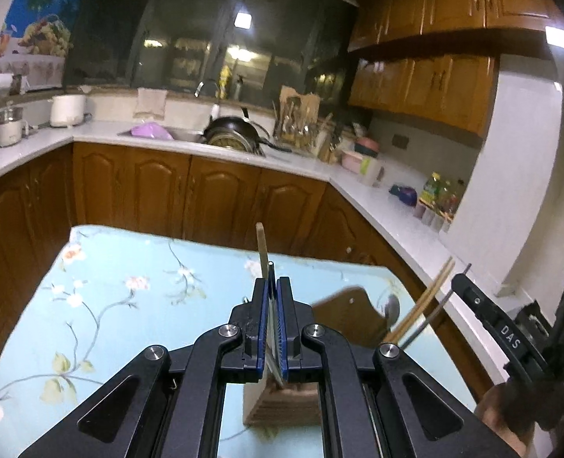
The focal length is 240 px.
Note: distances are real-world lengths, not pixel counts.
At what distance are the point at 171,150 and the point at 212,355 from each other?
1.155 metres

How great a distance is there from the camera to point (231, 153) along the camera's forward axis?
43.74 inches

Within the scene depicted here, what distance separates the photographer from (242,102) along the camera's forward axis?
155.6cm

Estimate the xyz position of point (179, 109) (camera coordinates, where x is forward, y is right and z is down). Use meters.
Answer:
(1.380, -0.685, -0.814)

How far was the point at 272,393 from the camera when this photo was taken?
16.0cm

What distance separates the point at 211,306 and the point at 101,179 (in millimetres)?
1124

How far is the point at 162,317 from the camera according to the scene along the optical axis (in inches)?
12.20

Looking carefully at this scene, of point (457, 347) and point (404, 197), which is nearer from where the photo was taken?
point (457, 347)

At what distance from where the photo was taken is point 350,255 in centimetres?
96.0

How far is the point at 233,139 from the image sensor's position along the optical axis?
1.149 meters

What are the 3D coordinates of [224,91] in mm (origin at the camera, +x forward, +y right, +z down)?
(1374, -371, -912)

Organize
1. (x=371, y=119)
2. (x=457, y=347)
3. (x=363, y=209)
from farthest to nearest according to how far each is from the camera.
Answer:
(x=371, y=119), (x=363, y=209), (x=457, y=347)

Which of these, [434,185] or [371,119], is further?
[371,119]

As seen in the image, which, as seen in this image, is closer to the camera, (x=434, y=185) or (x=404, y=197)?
(x=434, y=185)

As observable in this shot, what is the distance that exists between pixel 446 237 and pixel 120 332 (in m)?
1.068

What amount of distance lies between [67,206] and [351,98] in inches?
80.19

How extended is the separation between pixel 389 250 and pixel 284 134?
3.348 feet

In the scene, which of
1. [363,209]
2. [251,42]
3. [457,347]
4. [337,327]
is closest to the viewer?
[337,327]

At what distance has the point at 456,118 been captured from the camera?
72.3cm

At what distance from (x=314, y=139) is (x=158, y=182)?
3.313 feet

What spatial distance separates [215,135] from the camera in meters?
1.145

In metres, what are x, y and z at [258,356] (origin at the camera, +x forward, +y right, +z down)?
(0.071, -0.007, 0.042)

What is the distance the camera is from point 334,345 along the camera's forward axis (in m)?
0.072
